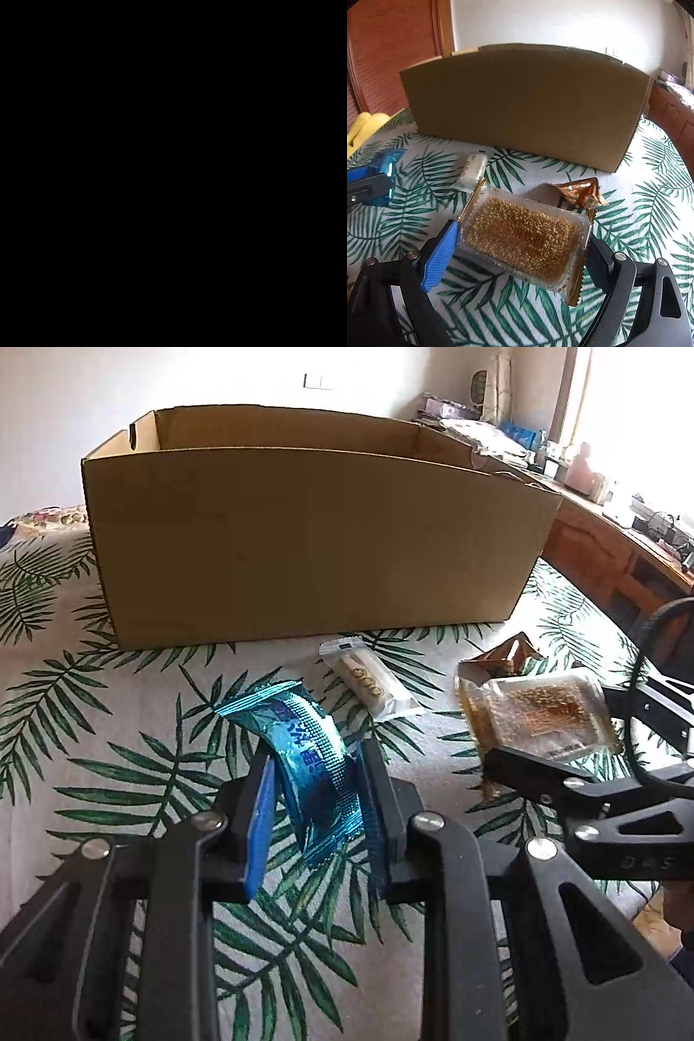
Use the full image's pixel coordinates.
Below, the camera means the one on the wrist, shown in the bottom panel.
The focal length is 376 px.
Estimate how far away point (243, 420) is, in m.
0.320
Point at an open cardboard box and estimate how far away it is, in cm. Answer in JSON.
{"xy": [313, 535], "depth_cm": 19.0}
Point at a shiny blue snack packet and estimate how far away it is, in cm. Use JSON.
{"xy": [310, 761], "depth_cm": 10.5}
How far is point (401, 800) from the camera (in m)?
0.088
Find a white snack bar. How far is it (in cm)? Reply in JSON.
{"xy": [370, 679], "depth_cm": 20.0}
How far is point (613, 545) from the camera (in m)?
0.940
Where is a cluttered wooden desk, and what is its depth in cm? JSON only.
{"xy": [630, 535], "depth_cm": 88.6}
